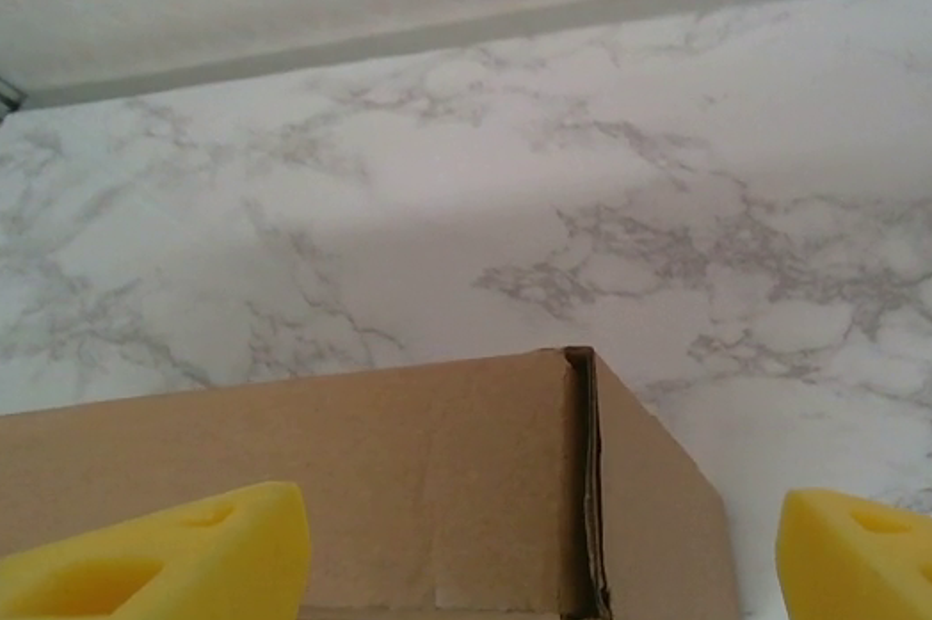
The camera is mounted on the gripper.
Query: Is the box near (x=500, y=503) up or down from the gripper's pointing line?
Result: Down
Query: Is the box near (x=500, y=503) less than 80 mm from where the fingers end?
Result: Yep
